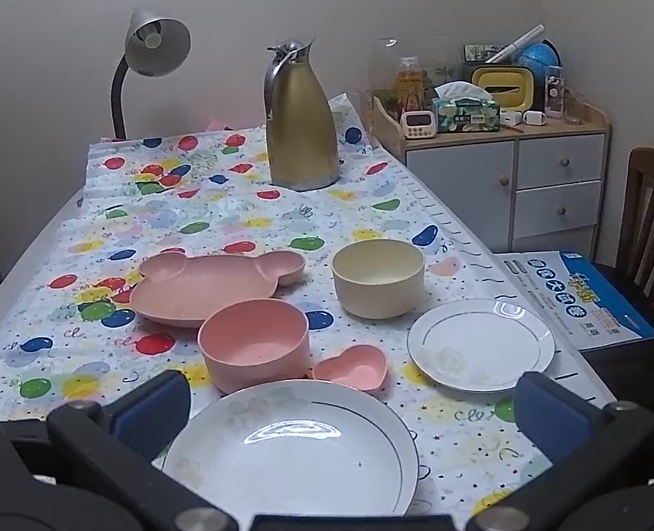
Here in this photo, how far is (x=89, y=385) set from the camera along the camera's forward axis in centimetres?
51.4

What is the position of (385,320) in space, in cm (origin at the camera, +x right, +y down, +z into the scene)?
(6.7, 6.3, 57.7)

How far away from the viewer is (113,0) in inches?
44.27

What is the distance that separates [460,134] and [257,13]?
24.23 inches

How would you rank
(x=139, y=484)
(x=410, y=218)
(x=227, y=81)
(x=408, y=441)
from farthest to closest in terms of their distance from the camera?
(x=227, y=81) > (x=410, y=218) > (x=408, y=441) > (x=139, y=484)

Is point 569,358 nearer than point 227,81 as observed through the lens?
Yes

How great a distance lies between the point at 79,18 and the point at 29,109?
0.942 ft

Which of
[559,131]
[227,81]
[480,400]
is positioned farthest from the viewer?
[227,81]

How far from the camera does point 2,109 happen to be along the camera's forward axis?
1180 mm

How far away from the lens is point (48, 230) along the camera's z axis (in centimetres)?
93.6

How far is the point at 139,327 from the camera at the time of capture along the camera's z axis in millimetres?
609

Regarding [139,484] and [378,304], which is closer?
[139,484]

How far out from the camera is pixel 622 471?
6.8cm

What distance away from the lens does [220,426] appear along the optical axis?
42.7cm

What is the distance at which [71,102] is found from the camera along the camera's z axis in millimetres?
1219

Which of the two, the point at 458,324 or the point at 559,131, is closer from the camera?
the point at 458,324

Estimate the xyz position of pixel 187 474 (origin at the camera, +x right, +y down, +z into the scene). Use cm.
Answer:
(-11.9, 17.6, 39.5)

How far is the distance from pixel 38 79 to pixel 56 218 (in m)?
0.49

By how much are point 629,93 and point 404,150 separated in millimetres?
615

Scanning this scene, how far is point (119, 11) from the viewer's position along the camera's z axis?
1141 mm

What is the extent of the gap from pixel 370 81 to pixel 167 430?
130.8cm

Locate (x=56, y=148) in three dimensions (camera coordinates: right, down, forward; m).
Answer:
(-0.764, -0.322, 1.263)

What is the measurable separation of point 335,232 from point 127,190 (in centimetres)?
53.3
